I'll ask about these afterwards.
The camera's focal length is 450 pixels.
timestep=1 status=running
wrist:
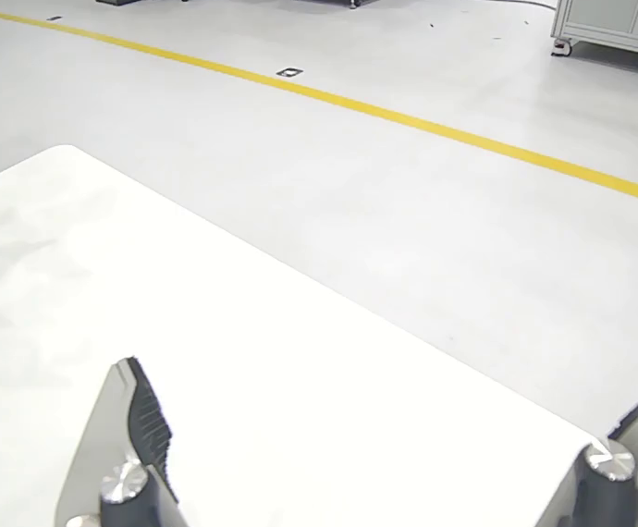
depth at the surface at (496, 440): 0.3 meters
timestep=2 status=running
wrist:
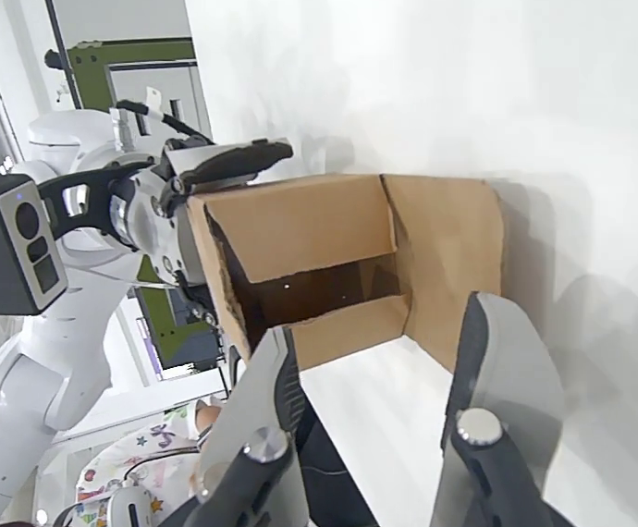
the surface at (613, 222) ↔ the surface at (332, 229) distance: 0.1 meters
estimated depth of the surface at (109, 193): 0.3 meters
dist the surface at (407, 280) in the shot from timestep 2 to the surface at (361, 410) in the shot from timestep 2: 0.2 meters
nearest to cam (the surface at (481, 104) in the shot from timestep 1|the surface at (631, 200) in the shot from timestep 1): The surface at (631, 200) in the shot from timestep 1
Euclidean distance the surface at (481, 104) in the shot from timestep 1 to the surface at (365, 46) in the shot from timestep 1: 0.9 meters
